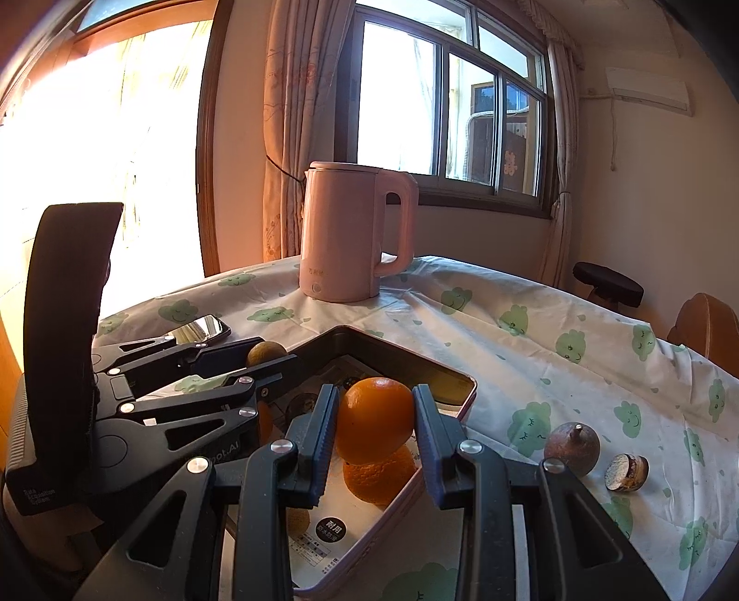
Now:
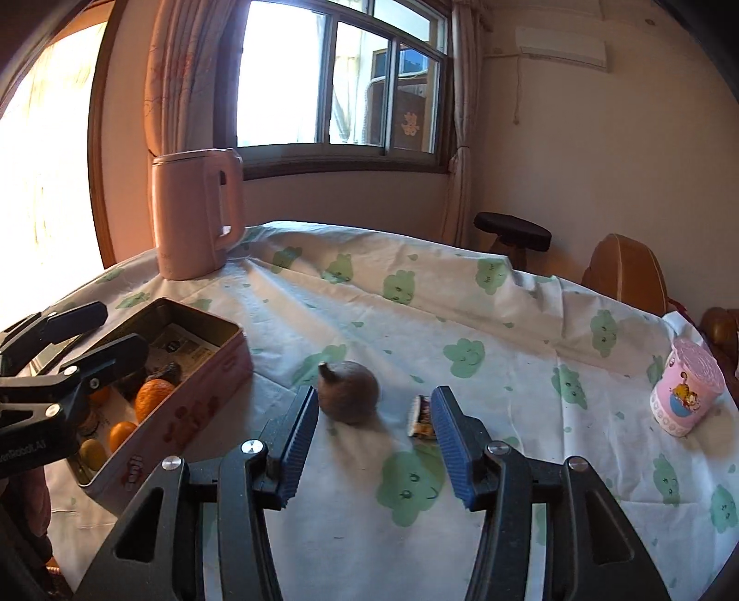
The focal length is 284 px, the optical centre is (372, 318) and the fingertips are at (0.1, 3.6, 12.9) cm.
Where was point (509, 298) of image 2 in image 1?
[656, 366]
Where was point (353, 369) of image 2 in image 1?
[588, 432]
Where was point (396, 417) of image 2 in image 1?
[599, 473]
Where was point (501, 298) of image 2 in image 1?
[651, 365]
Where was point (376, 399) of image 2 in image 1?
[597, 458]
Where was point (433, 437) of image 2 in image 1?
[632, 490]
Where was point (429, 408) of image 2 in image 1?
[634, 465]
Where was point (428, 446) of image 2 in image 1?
[620, 497]
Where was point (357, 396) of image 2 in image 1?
[592, 456]
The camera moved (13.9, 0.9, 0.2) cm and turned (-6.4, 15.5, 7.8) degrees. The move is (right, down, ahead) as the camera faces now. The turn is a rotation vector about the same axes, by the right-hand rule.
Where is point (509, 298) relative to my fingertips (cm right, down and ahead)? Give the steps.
Match in image 1: (656, 366)
Lens distortion: too large to triangulate
Estimated depth ≈ 32.5 cm
Right of the camera ≈ 17.0 cm
Down from the camera ≈ -2.5 cm
From the fingertips = (right, down, depth) - fingertips = (17.0, -2.5, 32.5) - (0.1, 3.6, 12.9) = (16.9, -6.1, 19.6) cm
Between the fingers? no
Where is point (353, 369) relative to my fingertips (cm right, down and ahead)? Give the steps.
Match in image 1: (588, 432)
Lens distortion: too large to triangulate
Estimated depth ≈ 20.2 cm
Right of the camera = (x - centre x) * depth / focal length = (353 - 372) * 20.2 / 284 = -1.4 cm
Down from the camera = (y - centre y) * depth / focal length = (369 - 318) * 20.2 / 284 = 3.6 cm
From the fingertips = (right, down, depth) - fingertips = (-1.4, 3.6, 20.2) - (0.1, 3.6, 12.9) = (-1.5, 0.0, 7.3) cm
Between the fingers? no
